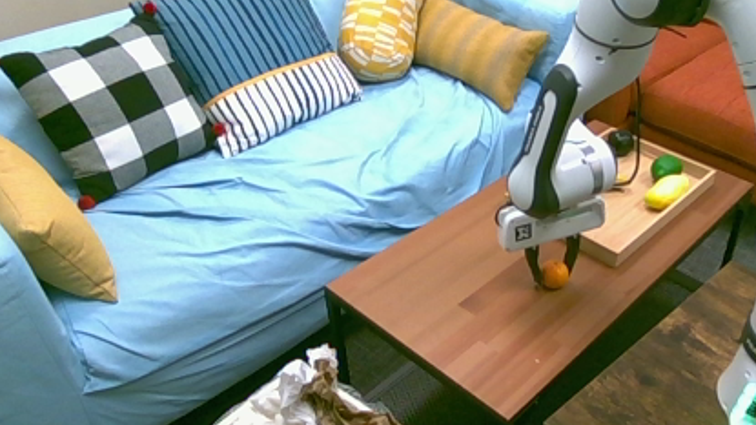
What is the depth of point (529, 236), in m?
1.27
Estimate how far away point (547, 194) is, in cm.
106.9
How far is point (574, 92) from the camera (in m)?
0.98
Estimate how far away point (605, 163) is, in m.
1.12
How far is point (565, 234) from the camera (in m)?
1.30
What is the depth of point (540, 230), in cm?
127.3
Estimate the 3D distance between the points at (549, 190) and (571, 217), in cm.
23.0
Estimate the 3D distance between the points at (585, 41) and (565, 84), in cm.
6.3
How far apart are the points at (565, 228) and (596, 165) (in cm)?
20.8
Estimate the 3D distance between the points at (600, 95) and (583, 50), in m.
0.07
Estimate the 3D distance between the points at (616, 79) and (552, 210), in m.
0.22
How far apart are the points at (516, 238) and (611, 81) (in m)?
0.38
